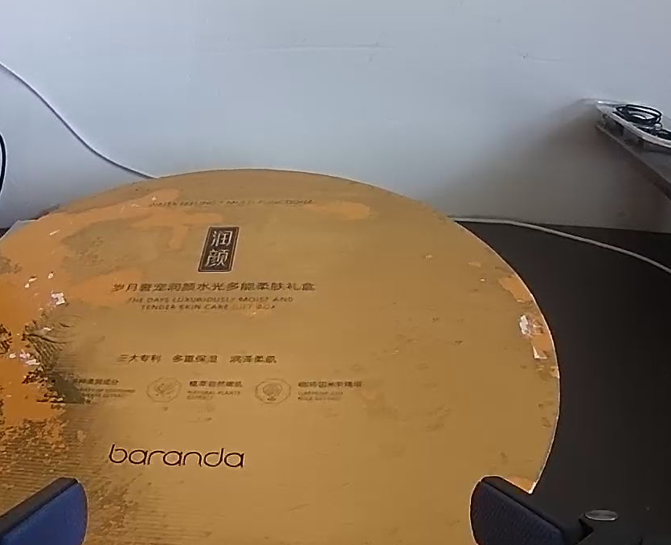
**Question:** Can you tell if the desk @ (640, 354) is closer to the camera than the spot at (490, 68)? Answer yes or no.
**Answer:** Yes

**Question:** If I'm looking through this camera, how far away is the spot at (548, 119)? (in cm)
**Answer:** 59.8 cm.

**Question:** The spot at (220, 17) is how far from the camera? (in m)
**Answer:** The spot at (220, 17) sits about 0.546 m away.

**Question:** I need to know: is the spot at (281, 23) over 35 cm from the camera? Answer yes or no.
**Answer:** Yes

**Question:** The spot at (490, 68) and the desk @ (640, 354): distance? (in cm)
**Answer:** About 31.3 cm.

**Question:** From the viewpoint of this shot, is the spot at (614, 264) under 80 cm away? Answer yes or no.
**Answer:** Yes

